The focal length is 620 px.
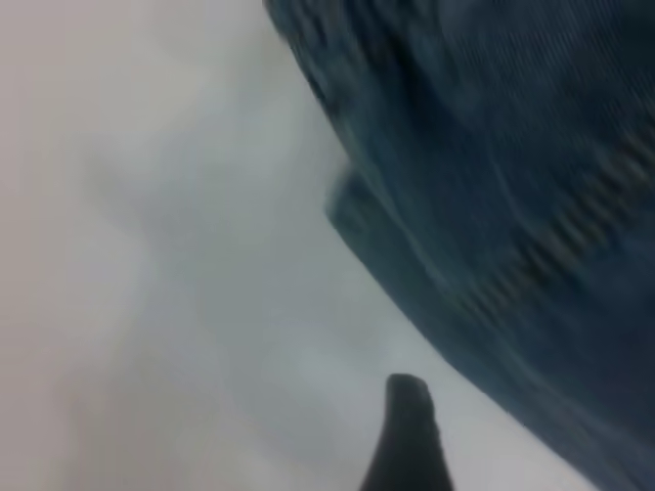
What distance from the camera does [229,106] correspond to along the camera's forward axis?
0.894 ft

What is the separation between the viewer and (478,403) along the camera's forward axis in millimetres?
250

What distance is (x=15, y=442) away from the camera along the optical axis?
38.3cm

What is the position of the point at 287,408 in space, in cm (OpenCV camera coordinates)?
(-1.6, 7.4, 29.1)

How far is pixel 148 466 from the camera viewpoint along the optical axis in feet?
1.110

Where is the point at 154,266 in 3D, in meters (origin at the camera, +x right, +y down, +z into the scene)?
(-0.083, 0.007, 0.308)

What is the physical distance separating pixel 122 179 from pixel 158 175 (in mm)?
22

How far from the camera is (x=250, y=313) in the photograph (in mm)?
289

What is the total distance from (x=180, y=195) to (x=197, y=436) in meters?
0.123

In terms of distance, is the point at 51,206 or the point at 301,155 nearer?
the point at 301,155

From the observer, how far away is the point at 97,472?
0.357m

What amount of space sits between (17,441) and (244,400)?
6.82 inches

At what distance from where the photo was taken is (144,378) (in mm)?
326

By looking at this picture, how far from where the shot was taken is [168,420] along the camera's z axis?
325mm

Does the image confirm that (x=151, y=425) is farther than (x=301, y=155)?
Yes

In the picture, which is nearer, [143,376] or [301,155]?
[301,155]

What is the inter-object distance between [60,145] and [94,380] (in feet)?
0.415

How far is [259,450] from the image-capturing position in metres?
0.303

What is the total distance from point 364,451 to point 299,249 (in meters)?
0.095

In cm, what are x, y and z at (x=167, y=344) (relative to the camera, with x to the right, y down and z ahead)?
(-7.8, 4.7, 31.5)
